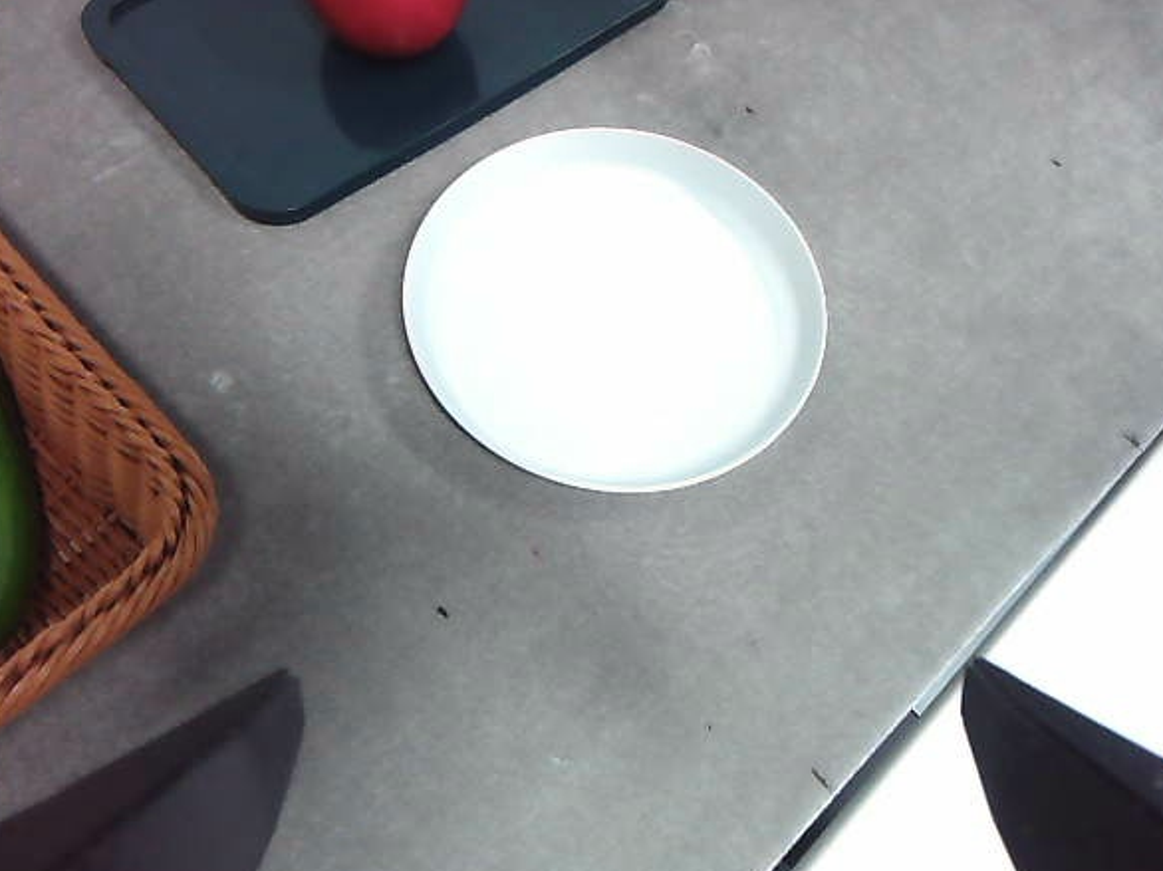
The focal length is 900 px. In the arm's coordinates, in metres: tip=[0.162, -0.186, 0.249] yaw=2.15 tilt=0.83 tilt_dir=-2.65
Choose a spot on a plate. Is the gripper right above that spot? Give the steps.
Plate: at (618, 324)
Spot straight below the gripper: (585, 844)
Offset right in the image ≈ 0.010 m
Offset up in the image ≈ 0.219 m
Image right, in the arm's axes = (cos(yaw), sin(yaw)) = (cos(2.15), sin(2.15)) = (-0.547, 0.837)
Image up, in the arm's axes = (-sin(yaw), cos(yaw)) = (-0.837, -0.547)
Move = offset right · image right + offset up · image up = 0.010 · (-0.547, 0.837) + 0.219 · (-0.837, -0.547) = (-0.189, -0.111) m
Goal = tip + move = (0.162, -0.186) + (-0.189, -0.111) = (-0.027, -0.297) m
Distance to move = √((-0.189)² + (-0.111)²) = 0.219 m
Lined up (within 0.02 m)? 0.219 ≥ 0.02, so no
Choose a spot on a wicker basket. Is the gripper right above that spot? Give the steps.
Wicker basket: at (129, 493)
Spot straight below the gripper: (585, 844)
Offset right in the image ≈ -0.167 m
Offset up in the image ≈ 0.113 m
Image right, in the arm's axes = (cos(yaw), sin(yaw)) = (cos(2.15), sin(2.15)) = (-0.547, 0.837)
Image up, in the arm's axes = (-sin(yaw), cos(yaw)) = (-0.837, -0.547)
Move = offset right · image right + offset up · image up = -0.167 · (-0.547, 0.837) + 0.113 · (-0.837, -0.547) = (-0.003, -0.202) m
Goal = tip + move = (0.162, -0.186) + (-0.003, -0.202) = (0.159, -0.388) m
Distance to move = √((-0.003)² + (-0.202)²) = 0.202 m
Lined up (within 0.02 m)? 0.202 ≥ 0.02, so no
